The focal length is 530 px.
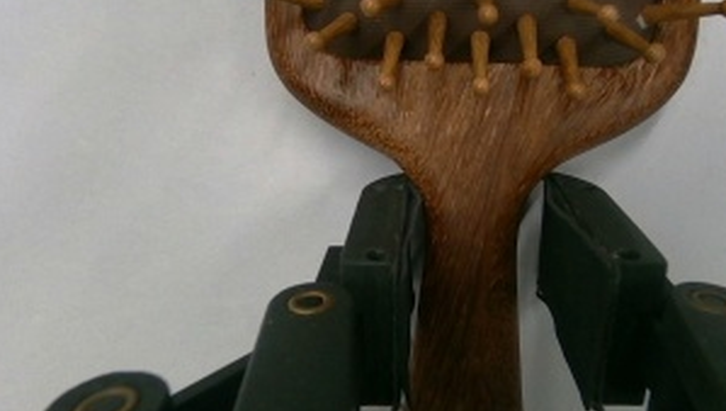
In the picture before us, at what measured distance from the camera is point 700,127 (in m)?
0.104

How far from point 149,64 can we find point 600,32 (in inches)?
3.73

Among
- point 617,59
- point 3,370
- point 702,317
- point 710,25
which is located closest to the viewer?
point 702,317

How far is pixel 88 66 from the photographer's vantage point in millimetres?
123

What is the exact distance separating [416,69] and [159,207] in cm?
6.7

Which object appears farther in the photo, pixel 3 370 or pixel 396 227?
pixel 3 370

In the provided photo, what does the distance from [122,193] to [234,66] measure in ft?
0.121

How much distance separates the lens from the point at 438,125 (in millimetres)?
85

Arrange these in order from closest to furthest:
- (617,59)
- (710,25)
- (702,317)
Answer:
(702,317)
(617,59)
(710,25)

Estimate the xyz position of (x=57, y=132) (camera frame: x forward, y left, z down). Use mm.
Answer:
(124, 67, -16)

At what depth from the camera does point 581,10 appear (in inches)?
3.02

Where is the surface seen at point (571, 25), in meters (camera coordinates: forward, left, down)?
(0.079, -0.033, -0.028)

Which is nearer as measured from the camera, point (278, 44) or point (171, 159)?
point (278, 44)

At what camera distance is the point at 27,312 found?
124 mm

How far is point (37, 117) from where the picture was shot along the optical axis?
0.125 meters

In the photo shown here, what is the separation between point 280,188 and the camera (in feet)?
0.382

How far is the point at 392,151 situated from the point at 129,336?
0.074 meters

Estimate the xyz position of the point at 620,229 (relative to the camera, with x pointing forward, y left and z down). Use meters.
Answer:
(0.073, -0.037, 0.004)

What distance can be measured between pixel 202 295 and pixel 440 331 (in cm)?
5.7

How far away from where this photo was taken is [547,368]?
0.109 meters

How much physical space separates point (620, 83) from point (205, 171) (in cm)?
8.6

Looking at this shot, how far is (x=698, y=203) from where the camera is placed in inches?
4.11
